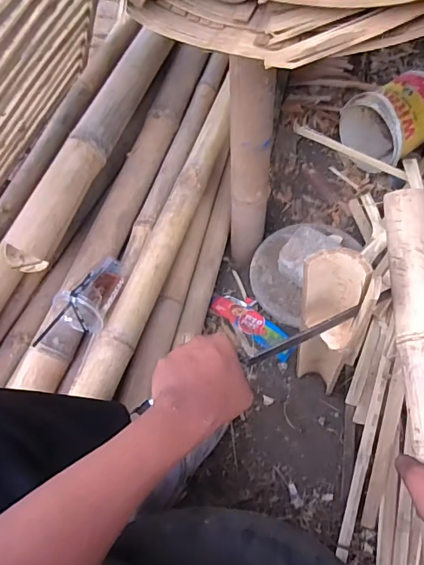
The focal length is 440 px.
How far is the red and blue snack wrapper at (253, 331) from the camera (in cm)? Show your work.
Edge pixels: (213, 297), (290, 355)
Physical span ≈ 20.7 cm
Span in the image = √((290 - 213)² + (355 - 297)²) = 96 px
Distance from the camera = focal length × physical span / span in the image = 440 × 20.7 / 96 = 94.9 cm
